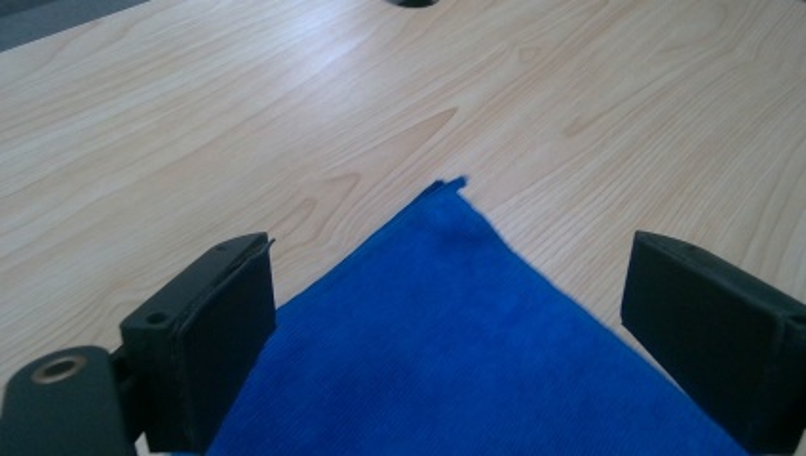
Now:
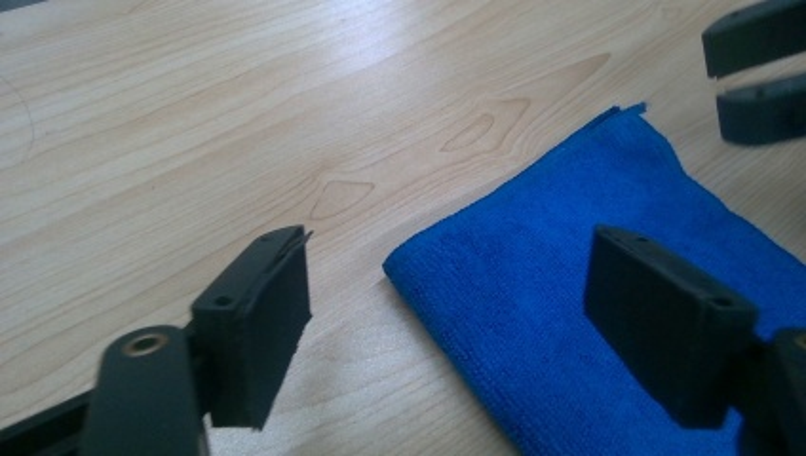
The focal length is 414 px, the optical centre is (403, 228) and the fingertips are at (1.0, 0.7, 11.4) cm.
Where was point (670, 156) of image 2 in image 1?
[490, 235]
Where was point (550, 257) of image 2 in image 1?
[343, 375]
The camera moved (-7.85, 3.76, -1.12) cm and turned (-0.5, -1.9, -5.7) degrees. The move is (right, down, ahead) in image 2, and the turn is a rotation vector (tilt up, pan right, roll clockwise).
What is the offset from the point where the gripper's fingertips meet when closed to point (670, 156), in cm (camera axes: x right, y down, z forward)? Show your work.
Match in image 1: (490, 235)
Lens distortion: small
Corrected for the turn = (490, 235) rotated by (0.5, 1.9, 5.7) degrees = (503, 241)
Disparity in x = 503 - 670 = -167 px
Pixels from centre = 503 - 403 = 100 px
Depth = (focal length × move right - pixels from centre × move ahead) / disparity = (414 × (-7.85) - 100 × (-1.12)) / (-167) = (-3249.9 - (-112)) / (-167) = -3137.9 / (-167) = 18.8 cm
Right of the camera = (x - centre x) × depth / focal length = (670 - 403) × 18.8 / 414 = 12.1 cm
Down from the camera = (y - centre y) × depth / focal length = (156 - 228) × 18.8 / 414 = -3.3 cm
Offset = (right, down, depth) - fingertips = (12.1, -3.3, 18.8) - (1.0, 0.7, 11.4) = (11.1, -4.0, 7.4) cm
Would closing now pinch that exact spot? no
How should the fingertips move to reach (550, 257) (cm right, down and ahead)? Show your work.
Match in image 1: (343, 375)
Lens distortion: small
Corrected for the turn = (343, 375) rotated by (0.5, 1.9, 5.7) degrees = (343, 364)
Disparity in x = 343 - 550 = -207 px
Pixels from centre = 343 - 403 = -60 px
Depth = (focal length × move right - pixels from centre × move ahead) / disparity = (414 × (-7.85) - (-60) × (-1.12)) / (-207) = (-3249.9 - 67.2) / (-207) = -3317.1 / (-207) = 16.0 cm
Right of the camera = (x - centre x) × depth / focal length = (550 - 403) × 16.0 / 414 = 5.7 cm
Down from the camera = (y - centre y) × depth / focal length = (257 - 228) × 16.0 / 414 = 1.1 cm
Offset = (right, down, depth) - fingertips = (5.7, 1.1, 16.0) - (1.0, 0.7, 11.4) = (4.7, 0.4, 4.6) cm
Would closing now pinch that exact spot? no
